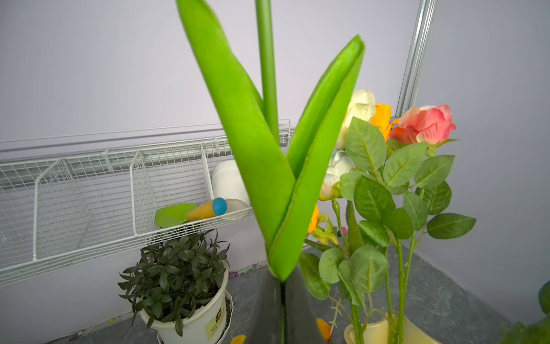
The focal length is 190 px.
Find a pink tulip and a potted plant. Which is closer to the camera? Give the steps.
Pink tulip: pixel (426, 124), depth ≈ 26.6 cm
Potted plant: pixel (174, 285), depth ≈ 35.8 cm
Compare the depths: 26.6 < 35.8
Closer: pink tulip
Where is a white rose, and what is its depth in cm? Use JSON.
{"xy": [361, 108], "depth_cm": 21.8}
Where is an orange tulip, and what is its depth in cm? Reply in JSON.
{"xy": [381, 119], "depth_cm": 27.2}
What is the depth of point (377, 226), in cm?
23.3
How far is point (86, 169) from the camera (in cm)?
36.1
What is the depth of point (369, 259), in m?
0.197
